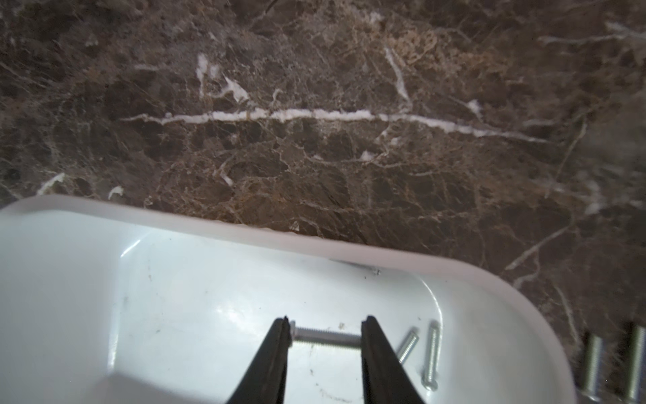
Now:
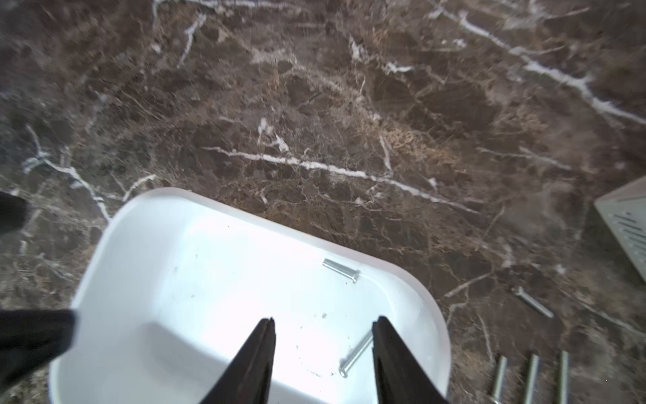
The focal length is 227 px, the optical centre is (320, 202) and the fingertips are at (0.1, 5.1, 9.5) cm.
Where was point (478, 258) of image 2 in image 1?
[551, 208]
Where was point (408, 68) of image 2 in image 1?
out of view
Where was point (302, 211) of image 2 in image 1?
[286, 187]
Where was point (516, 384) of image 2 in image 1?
[613, 367]
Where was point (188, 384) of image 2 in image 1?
out of view
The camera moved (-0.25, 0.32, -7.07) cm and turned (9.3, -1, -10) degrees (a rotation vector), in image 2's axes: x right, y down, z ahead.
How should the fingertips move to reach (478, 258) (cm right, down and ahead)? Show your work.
Same point in image 1: (551, 208)
Lens distortion: small
Without the rotation = (551, 208) rotated by (-9.3, 1, 10) degrees = (559, 289)
Parallax in x = 559 - 478 = 81 px
Pixels from centre = 559 - 320 = 239 px
Depth = (focal length · move right - pixels from centre · move ahead) / parallax = (227 · (-0.25) - 239 · (-7.07)) / 81 = (-56.75 - (-1689.73)) / 81 = 1632.98 / 81 = 20.2 cm
Right of the camera ≈ 14.2 cm
Down from the camera ≈ 4.6 cm
From the fingertips = (right, down, depth) - fingertips = (14.2, 4.6, 20.2) - (0.1, 5.1, 9.5) = (14.1, -0.5, 10.7) cm
Between the fingers? no
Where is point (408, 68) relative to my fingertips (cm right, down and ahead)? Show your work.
Same point in image 1: out of view, so can't triangulate
Depth by eye ≈ 23.6 cm
Right of the camera ≈ 9.2 cm
Down from the camera ≈ -13.1 cm
From the fingertips = (right, down, depth) - fingertips = (9.2, -13.1, 23.6) - (0.1, 5.1, 9.5) = (9.1, -18.2, 14.1) cm
Between the fingers? no
